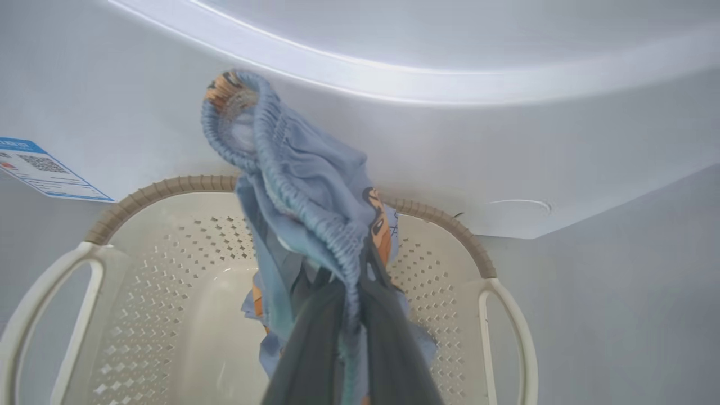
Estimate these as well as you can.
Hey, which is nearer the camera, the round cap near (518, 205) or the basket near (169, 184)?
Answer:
The basket
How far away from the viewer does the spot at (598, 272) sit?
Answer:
Roughly 41.1 cm
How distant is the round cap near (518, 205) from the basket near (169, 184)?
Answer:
Roughly 32.0 cm
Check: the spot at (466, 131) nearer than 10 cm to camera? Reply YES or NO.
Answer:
NO
